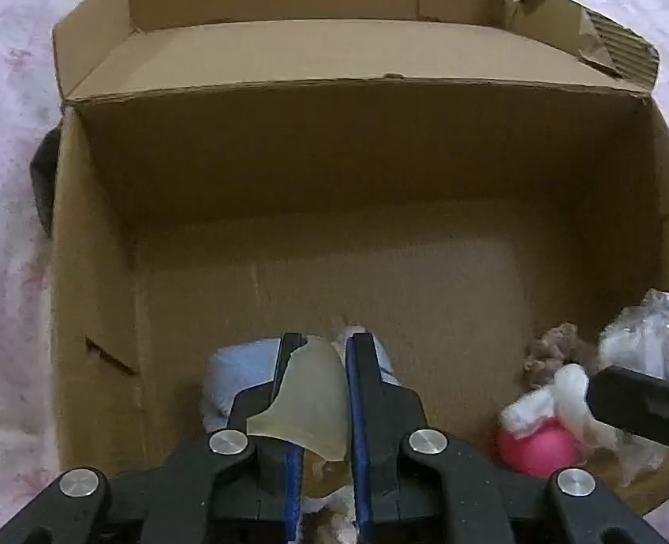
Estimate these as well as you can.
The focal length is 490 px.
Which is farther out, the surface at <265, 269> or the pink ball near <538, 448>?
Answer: surface at <265, 269>
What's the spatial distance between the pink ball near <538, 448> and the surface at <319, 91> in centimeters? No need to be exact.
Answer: 18
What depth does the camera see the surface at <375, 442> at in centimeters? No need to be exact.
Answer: 8
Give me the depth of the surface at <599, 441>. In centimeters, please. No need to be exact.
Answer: 18
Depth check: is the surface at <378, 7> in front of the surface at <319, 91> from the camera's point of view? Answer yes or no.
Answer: no
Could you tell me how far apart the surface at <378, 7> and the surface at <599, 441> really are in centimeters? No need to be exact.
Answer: 31
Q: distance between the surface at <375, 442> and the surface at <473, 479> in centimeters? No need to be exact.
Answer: 2
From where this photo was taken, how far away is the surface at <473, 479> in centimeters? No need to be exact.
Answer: 7
